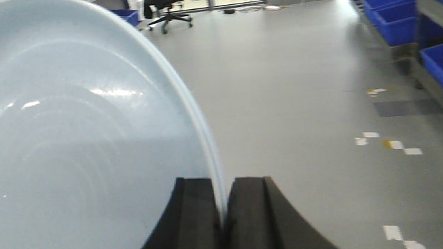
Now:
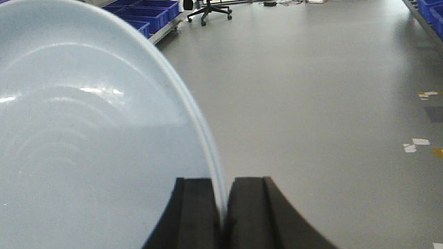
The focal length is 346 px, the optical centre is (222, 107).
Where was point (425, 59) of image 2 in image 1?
[373, 59]
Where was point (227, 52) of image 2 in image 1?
[190, 59]
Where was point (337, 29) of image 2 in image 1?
[293, 33]
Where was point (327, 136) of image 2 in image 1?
[287, 134]
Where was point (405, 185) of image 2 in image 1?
[358, 175]
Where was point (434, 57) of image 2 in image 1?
[381, 57]
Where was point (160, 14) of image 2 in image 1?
hidden
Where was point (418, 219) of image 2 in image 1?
[371, 205]
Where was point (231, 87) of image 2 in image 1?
[194, 92]
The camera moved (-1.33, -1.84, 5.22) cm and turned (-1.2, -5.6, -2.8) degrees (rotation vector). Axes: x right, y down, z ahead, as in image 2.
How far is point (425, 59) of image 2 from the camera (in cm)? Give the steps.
Match in image 1: (373, 59)
Lens distortion: small
Corrected for the turn = (373, 59) rotated by (1.2, 5.6, 2.8) degrees = (418, 58)
Parallax in x = 418 - 425 = -7 px, too small to triangulate
Depth ≈ 248.2 cm
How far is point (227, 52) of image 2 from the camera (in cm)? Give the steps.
Match in image 1: (190, 59)
Lens distortion: small
Corrected for the turn = (190, 59) rotated by (1.2, 5.6, 2.8) degrees = (226, 51)
Parallax in x = 226 - 227 = -1 px, too small to triangulate
Depth ≈ 332.5 cm
